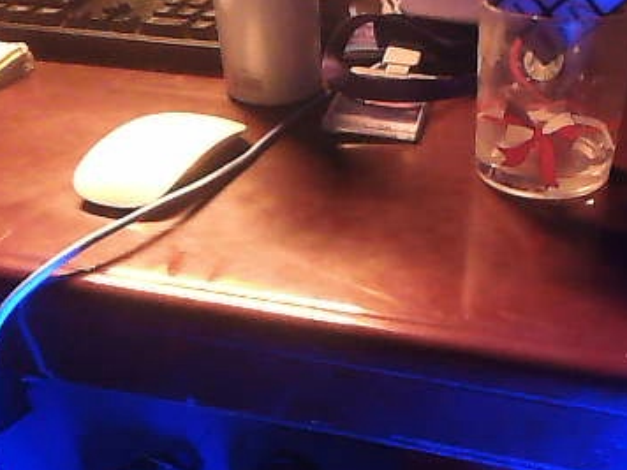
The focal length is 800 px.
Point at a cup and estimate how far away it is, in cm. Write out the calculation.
Pixel: (553, 76)
Edges: (554, 199), (561, 20)
Size in pixels = √((561 − 554)² + (199 − 20)²) = 179 px
True size ≈ 8.7 cm
Distance from the camera = focal length × true size / size in pixels = 800 × 8.7 / 179 = 38.9 cm
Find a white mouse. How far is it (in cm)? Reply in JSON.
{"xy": [159, 152], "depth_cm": 43.5}
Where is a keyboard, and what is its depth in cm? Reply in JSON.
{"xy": [131, 7], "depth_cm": 60.5}
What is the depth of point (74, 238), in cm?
39.0
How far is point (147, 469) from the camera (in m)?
1.238
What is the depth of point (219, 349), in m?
0.354
